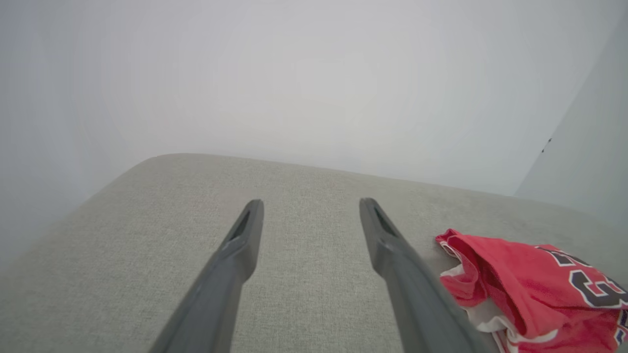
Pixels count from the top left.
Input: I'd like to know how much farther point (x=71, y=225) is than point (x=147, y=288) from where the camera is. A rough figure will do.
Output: 62 millimetres
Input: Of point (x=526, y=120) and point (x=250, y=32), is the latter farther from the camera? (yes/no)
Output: no
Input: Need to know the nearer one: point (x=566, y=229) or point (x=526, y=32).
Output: point (x=566, y=229)
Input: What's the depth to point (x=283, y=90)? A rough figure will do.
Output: 582 millimetres
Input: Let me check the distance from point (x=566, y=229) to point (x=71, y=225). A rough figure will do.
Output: 710 millimetres
